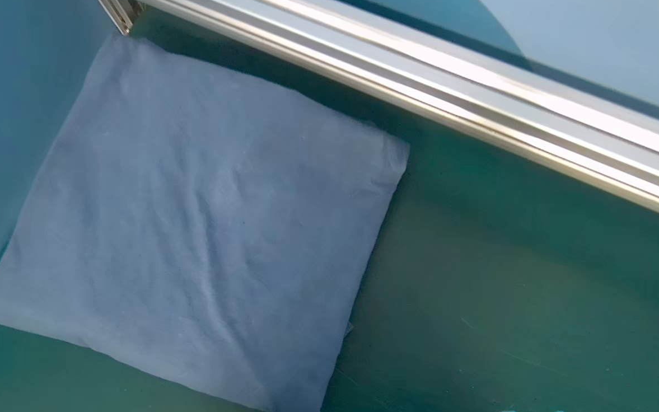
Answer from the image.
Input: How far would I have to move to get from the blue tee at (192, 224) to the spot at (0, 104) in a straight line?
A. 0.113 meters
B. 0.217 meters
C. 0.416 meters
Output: B
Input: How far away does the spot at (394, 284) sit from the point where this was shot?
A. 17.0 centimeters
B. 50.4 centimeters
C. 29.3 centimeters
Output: C
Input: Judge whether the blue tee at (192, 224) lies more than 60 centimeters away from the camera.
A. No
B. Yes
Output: A
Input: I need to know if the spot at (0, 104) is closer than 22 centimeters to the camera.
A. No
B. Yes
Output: A
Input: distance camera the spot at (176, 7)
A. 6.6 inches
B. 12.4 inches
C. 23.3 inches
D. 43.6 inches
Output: B
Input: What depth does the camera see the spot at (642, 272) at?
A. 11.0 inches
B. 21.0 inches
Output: A
